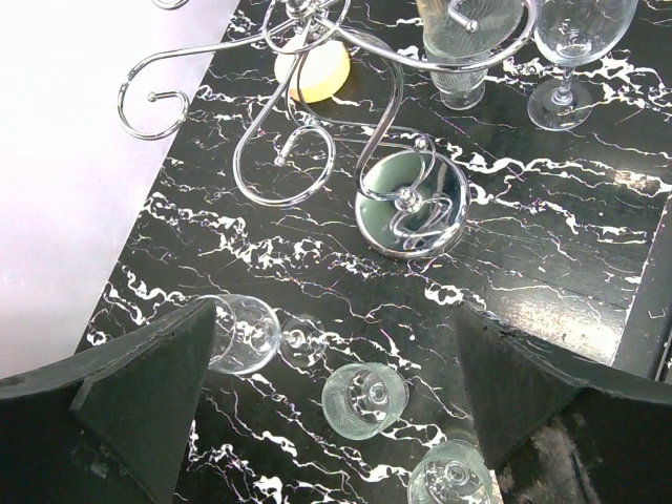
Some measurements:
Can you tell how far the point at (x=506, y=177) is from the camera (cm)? 49.2 cm
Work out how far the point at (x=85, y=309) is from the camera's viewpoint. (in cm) 66.9 cm
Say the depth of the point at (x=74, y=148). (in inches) 22.5 in
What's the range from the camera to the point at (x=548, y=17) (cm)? 34.8 cm
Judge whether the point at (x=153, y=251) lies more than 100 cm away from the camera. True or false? false
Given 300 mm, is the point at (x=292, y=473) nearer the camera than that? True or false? false
